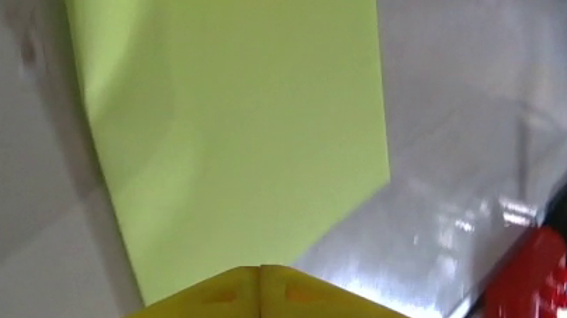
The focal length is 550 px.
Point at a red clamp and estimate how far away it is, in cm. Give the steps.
Position in the image: (525, 296)
Endpoints: (501, 270), (557, 313)
Apparent size = √((557 − 501)² + (313 − 270)²) = 71 px
Physical size ≈ 3.6 cm
Depth = focal length × physical size / apparent size = 550 × 3.6 / 71 = 27.9 cm
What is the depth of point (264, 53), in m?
0.14
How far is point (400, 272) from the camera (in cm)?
20.3
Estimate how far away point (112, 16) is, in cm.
10.8
